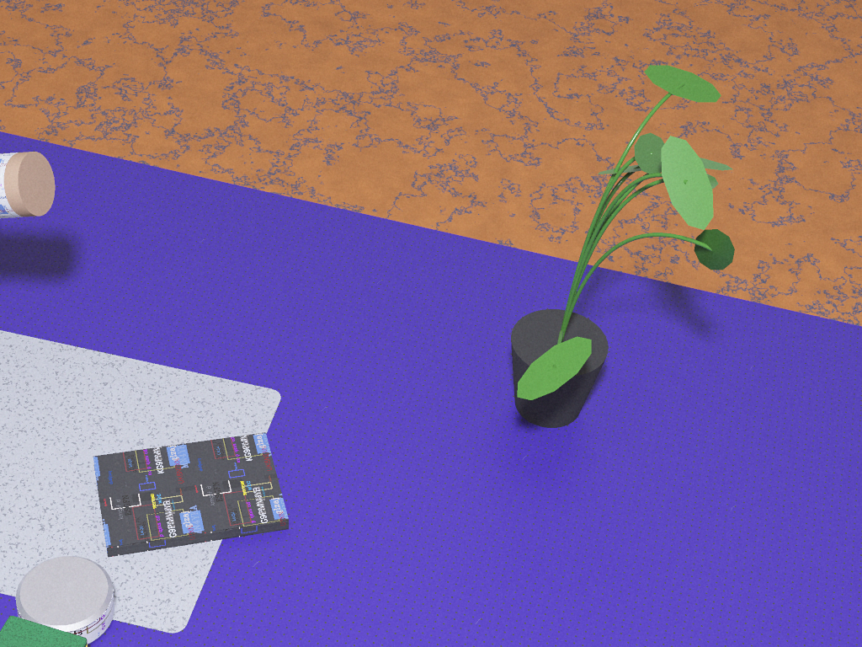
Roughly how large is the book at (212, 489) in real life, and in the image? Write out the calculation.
Physical span: about 17.3 cm
Endpoints: (100, 506), (277, 480)
Span in pixels = sqrt((277 - 100)^2 + (506 - 480)^2) = 179 px
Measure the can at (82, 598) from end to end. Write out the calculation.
Physical span: about 8.8 cm
Endpoints: (23, 576), (114, 611)
Span in pixels = sqrt((114 - 23)^2 + (611 - 576)^2) = 97 px
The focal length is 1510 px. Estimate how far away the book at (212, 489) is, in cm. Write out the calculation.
Depth = focal length * physical span / span in pixels = 1510 * 17.3 / 179 = 145.9 cm
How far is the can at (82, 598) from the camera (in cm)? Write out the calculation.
Depth = focal length * physical span / span in pixels = 1510 * 8.8 / 97 = 137.0 cm
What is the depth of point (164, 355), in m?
1.635
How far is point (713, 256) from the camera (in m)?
1.386
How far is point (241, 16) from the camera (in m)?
3.727
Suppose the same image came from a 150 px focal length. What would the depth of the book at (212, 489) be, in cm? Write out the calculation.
Depth = focal length * physical span / span in pixels = 150 * 17.3 / 179 = 14.5 cm
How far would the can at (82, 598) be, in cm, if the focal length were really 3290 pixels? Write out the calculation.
Depth = focal length * physical span / span in pixels = 3290 * 8.8 / 97 = 298.5 cm
